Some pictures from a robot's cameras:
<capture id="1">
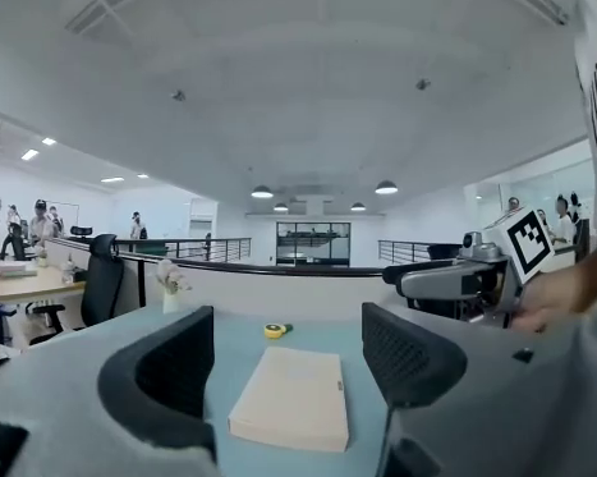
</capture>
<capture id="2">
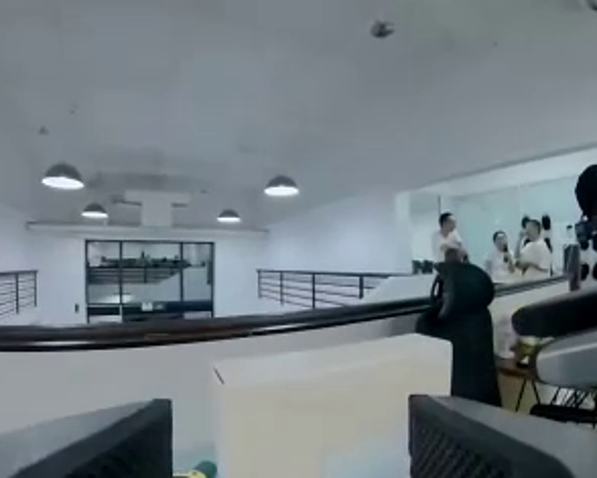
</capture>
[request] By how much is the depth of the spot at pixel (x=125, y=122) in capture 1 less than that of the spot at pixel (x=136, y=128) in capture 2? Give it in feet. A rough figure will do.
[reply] 8 ft
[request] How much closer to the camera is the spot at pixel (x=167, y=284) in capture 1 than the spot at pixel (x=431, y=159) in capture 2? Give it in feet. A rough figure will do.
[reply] 10 ft
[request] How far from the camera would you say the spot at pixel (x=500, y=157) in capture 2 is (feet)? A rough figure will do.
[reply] approx. 9 ft
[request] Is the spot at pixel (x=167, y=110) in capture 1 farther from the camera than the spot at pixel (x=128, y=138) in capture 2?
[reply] no
